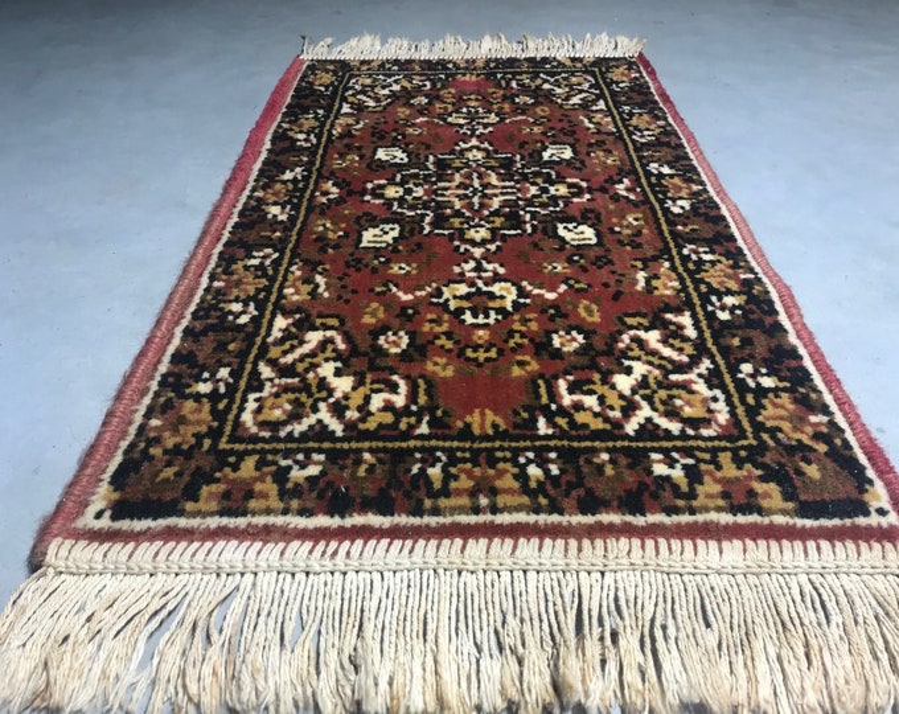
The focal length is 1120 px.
The cream fringe tassel at 472,48 is at a depth of 4.3 feet.
From one end to the other, the cream fringe tassel at 472,48 is roughly 1.3 feet.
